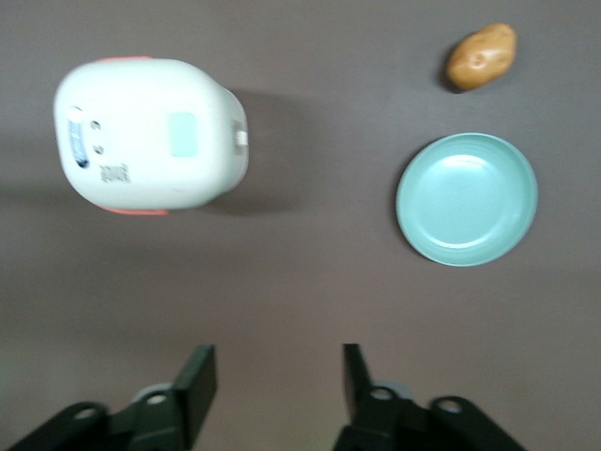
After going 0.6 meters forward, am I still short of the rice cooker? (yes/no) no
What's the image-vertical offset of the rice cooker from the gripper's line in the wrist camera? up by 0.119 meters
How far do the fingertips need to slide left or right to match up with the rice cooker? left by 0.155 meters
